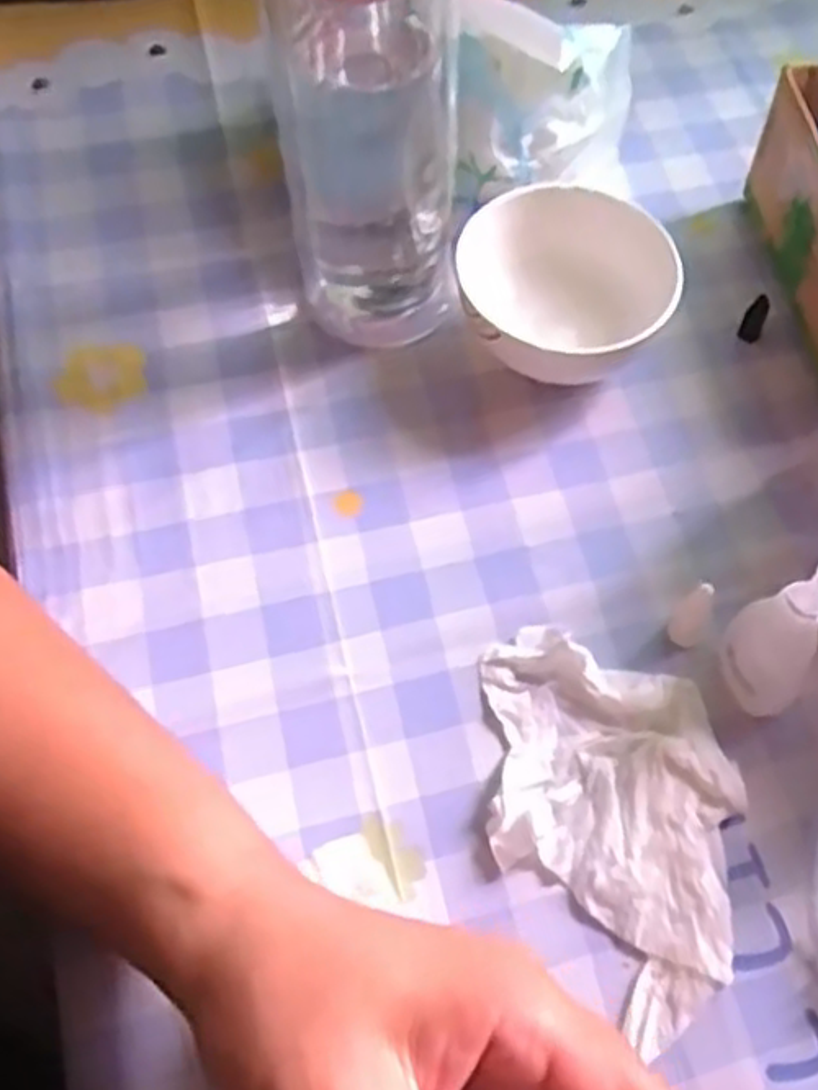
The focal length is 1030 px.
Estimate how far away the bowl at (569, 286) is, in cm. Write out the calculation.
Endpoints: (455, 278), (684, 278)
Real size ≈ 9.5 cm
Size in pixels = 684 - 455 = 229 px
Distance from the camera = focal length * real size / size in pixels = 1030 * 9.5 / 229 = 42.7 cm
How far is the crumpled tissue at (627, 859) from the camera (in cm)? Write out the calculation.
Endpoints: (632, 671), (646, 1062)
Real size ≈ 13.1 cm
Size in pixels = sqrt((646 - 632)^2 + (1062 - 671)^2) = 391 px
Distance from the camera = focal length * real size / size in pixels = 1030 * 13.1 / 391 = 34.5 cm
